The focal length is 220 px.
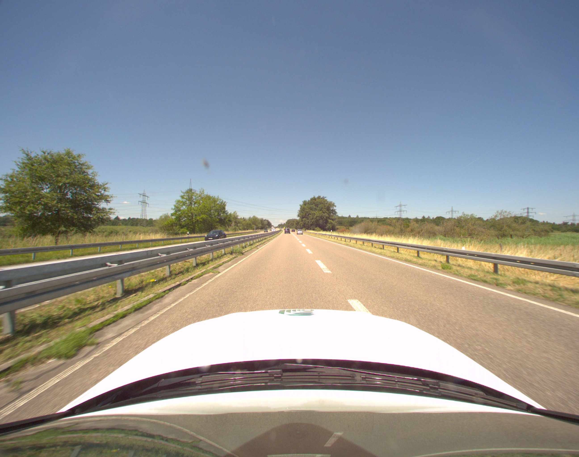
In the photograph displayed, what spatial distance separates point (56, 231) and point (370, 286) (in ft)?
96.2

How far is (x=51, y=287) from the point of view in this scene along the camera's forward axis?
3408 mm

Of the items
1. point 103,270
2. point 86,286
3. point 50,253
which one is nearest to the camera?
point 86,286

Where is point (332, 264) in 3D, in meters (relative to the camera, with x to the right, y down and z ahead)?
(1.65, 1.56, 9.07)

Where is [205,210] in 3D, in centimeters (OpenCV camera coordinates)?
(-2203, -421, 5439)

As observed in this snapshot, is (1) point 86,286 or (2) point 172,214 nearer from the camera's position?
(1) point 86,286

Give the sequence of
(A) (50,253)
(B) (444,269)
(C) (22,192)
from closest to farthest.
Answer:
(B) (444,269), (A) (50,253), (C) (22,192)

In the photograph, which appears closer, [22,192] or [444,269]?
[444,269]

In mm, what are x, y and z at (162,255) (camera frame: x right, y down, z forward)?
(-4419, 958, 7316)

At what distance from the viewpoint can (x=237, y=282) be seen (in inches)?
249

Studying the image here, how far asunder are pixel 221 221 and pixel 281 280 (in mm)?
62735

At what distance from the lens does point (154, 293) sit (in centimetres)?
497

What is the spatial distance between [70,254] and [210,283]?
15091 mm

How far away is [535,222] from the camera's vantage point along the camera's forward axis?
45.8 m

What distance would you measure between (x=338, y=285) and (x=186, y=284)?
14.0 ft

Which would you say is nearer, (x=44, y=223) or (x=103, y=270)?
(x=103, y=270)

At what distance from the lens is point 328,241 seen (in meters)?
27.1

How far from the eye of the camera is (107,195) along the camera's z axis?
24421 mm

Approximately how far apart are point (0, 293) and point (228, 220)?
226 feet

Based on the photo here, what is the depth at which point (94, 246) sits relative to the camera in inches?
612

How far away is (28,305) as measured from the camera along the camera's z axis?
303cm

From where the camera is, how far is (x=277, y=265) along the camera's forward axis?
30.1ft

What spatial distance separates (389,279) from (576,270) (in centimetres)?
376
